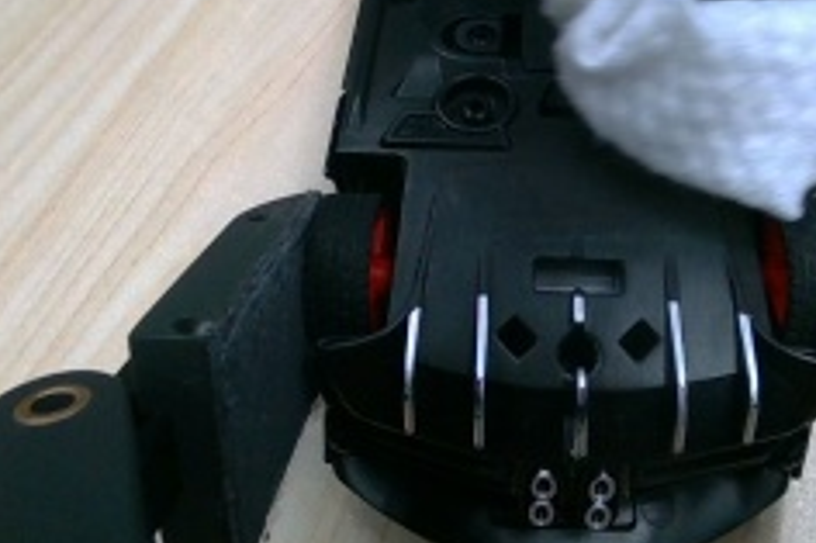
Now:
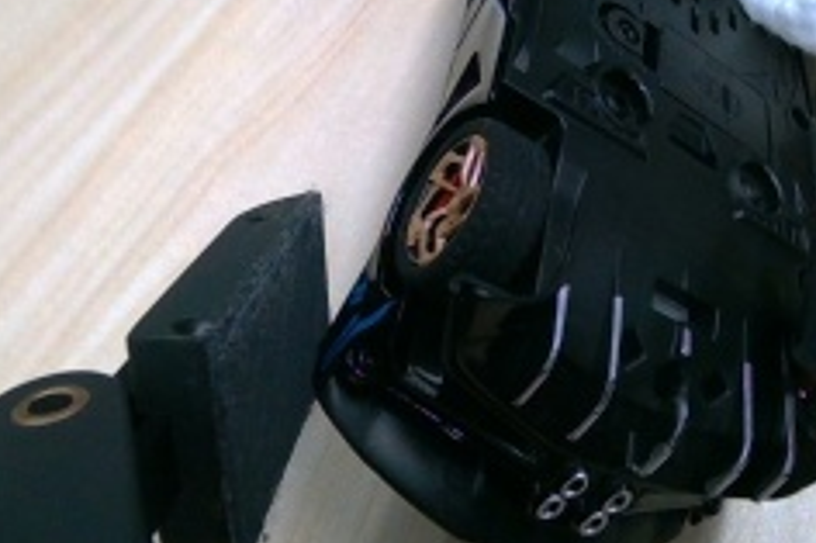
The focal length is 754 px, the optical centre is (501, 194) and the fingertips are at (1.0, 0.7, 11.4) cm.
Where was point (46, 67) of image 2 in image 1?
[22, 63]
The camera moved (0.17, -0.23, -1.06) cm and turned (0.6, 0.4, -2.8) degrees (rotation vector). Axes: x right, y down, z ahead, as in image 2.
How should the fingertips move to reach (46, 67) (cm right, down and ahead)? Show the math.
Same point in image 1: (22, 63)
Lens distortion: small
Corrected for the turn = (22, 63) rotated by (-0.6, -0.4, 2.8) degrees = (22, 47)
Shift in x = 22 - 46 = -24 px
Pixels from centre = 22 - 501 = -479 px
Depth = (focal length * move right - pixels from centre * move ahead) / shift = (754 * 0.17 - (-479) * (-1.06)) / (-24) = (128.18 - 507.74) / (-24) = -379.56 / (-24) = 15.8 cm
Right of the camera = (x - centre x) * depth / focal length = (46 - 501) * 15.8 / 754 = -9.5 cm
Down from the camera = (y - centre y) * depth / focal length = (67 - 194) * 15.8 / 754 = -2.7 cm
Offset = (right, down, depth) - fingertips = (-9.5, -2.7, 15.8) - (1.0, 0.7, 11.4) = (-10.5, -3.4, 4.4) cm
Between the fingers? no
